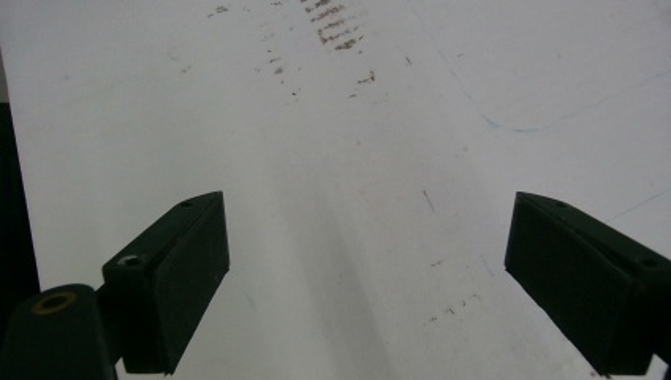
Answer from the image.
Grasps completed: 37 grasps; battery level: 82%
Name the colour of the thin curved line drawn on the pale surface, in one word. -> Blue
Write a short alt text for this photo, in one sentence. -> Two dark gripper jaws are open above a scuffed, pale surface with nothing between them.
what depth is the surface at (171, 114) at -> 23.8 cm
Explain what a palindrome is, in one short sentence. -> A palindrome is a word or phrase that reads the same forwards and backwards.
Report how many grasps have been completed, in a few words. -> 37 grasps
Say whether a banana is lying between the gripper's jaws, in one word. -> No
